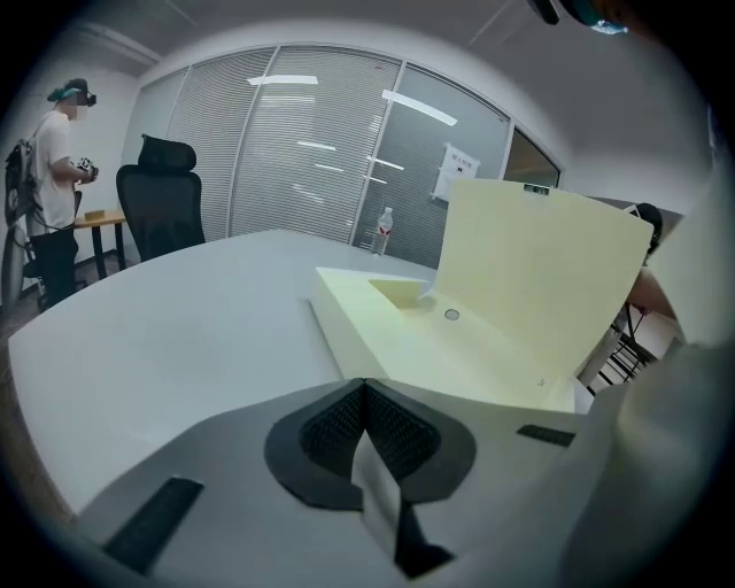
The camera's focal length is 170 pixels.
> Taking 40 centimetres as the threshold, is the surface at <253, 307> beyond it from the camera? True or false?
False.
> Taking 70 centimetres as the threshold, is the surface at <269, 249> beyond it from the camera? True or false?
False.
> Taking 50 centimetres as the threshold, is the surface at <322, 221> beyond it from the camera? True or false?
True.
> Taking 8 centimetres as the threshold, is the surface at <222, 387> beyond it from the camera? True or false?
True.
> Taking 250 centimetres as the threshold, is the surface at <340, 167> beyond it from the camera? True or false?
False.
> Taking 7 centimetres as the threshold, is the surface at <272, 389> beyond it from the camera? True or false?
True.
